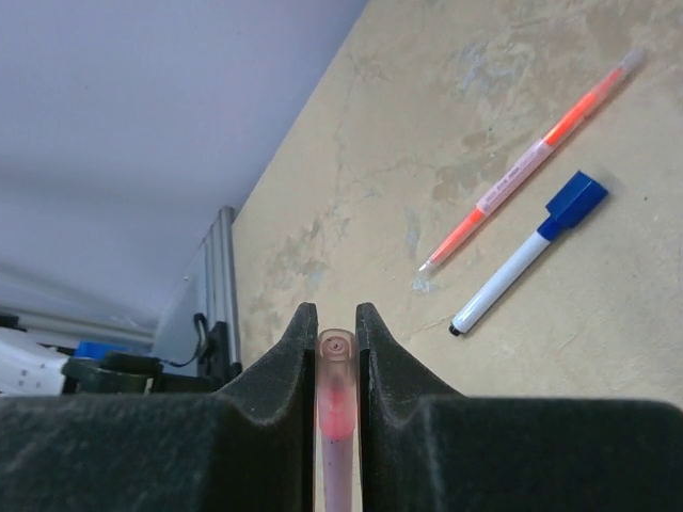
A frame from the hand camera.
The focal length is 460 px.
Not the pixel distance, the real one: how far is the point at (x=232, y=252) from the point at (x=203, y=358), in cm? 14.4 centimeters.
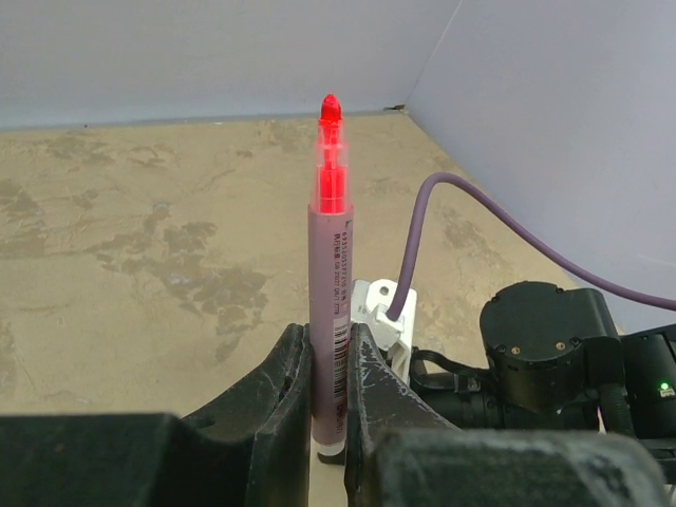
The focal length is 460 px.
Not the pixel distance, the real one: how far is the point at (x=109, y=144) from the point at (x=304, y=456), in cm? 53.6 centimeters.
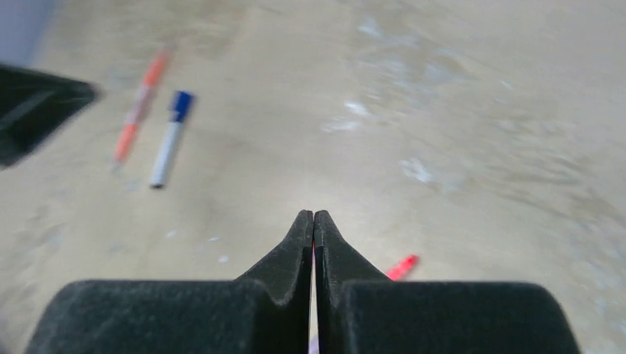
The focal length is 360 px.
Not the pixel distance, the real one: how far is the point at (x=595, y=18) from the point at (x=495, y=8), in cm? 6.2 centimeters.
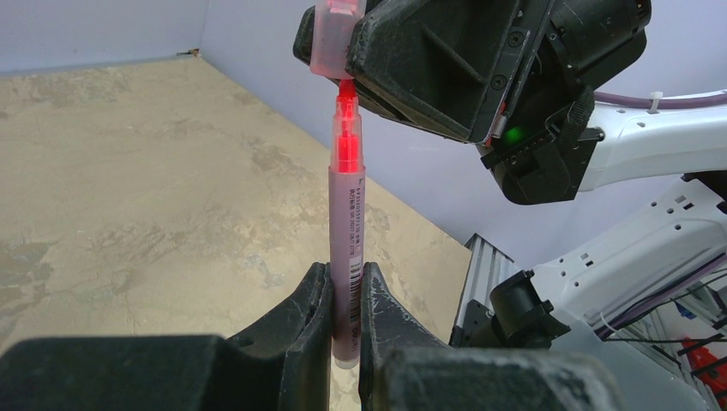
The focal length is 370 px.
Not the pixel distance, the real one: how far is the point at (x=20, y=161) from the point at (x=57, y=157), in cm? 3.3 centimeters.
